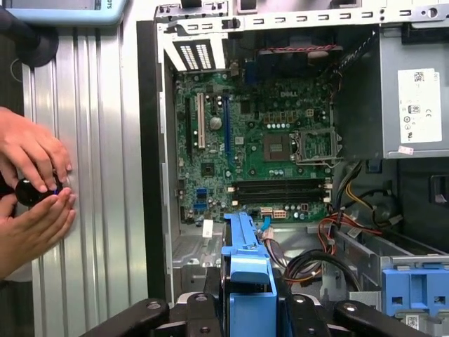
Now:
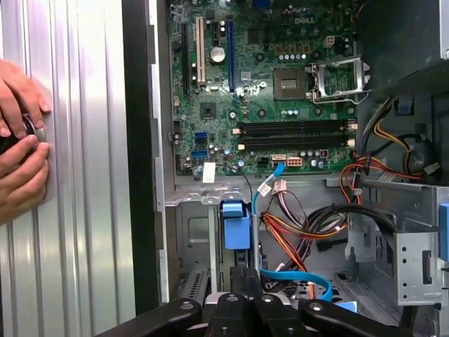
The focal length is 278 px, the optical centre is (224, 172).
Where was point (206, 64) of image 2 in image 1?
[206, 131]
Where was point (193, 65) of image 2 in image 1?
[195, 133]
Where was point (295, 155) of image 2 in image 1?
[281, 207]
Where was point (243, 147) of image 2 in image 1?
[236, 202]
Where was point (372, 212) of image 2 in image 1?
[339, 263]
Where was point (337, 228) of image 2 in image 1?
[313, 273]
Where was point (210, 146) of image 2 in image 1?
[209, 200]
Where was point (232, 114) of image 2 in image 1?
[228, 173]
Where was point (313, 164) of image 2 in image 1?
[296, 216]
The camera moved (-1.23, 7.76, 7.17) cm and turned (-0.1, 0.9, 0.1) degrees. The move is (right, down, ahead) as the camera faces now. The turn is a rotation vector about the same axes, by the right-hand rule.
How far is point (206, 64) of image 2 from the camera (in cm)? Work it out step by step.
In image 1: (206, 131)
Lens distortion: small
Corrected for the turn = (206, 131) rotated by (0.1, -0.9, -0.1) degrees = (202, 130)
Disparity in y = 130 - 64 = 66 px
Pixels from centre = 130 - 172 = -42 px
Depth = (focal length · move down - pixels from centre · move ahead) / disparity = (278 · 7.76 - (-42) · 7.17) / 66 = (2157.28 - (-301.14)) / 66 = 2458.42 / 66 = 37.2 cm
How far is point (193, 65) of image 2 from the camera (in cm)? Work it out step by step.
In image 1: (195, 133)
Lens distortion: small
Corrected for the turn = (195, 133) rotated by (0.1, -0.9, -0.1) degrees = (191, 132)
Disparity in y = 132 - 65 = 67 px
Pixels from centre = 132 - 172 = -40 px
Depth = (focal length · move down - pixels from centre · move ahead) / disparity = (278 · 7.76 - (-40) · 7.17) / 67 = (2157.28 - (-286.8)) / 67 = 2444.08 / 67 = 36.5 cm
